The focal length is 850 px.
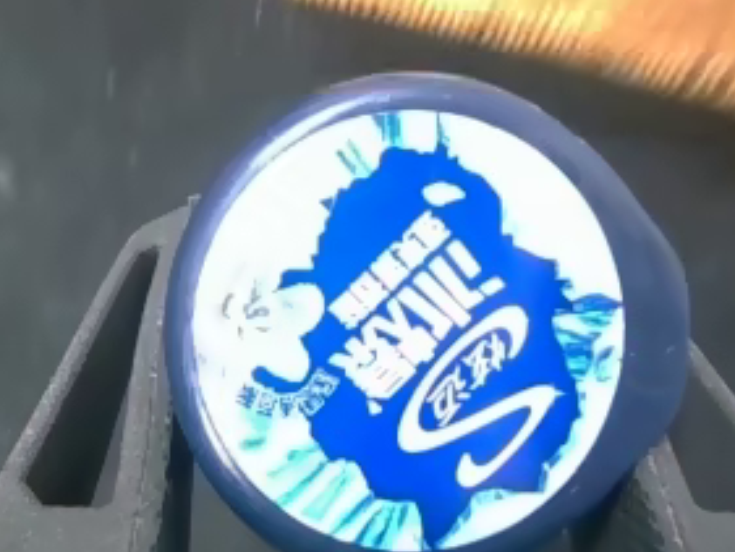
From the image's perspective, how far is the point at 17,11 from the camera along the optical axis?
0.207 m

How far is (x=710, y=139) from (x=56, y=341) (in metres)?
0.171

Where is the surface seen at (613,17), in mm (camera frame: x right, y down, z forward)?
(57, -60, 203)

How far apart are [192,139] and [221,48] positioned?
25 mm

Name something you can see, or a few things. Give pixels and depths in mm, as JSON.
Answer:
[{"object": "small blue jar", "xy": [406, 333], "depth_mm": 80}]

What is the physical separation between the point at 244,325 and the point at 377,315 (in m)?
0.012

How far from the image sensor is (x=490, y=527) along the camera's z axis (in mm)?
79

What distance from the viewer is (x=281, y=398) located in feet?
0.257

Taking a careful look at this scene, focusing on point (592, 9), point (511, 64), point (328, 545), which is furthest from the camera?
point (511, 64)

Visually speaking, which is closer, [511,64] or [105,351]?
[105,351]

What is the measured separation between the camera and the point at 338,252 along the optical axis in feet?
0.262

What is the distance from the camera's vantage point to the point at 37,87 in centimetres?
20.4

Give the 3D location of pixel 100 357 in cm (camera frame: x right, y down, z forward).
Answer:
(-3.1, 0.9, 9.5)

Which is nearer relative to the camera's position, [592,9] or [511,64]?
[592,9]

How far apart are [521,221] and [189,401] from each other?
35 millimetres

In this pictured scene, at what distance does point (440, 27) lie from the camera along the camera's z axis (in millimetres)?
220

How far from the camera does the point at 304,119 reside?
0.081 m

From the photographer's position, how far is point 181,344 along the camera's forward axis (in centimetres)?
7.9
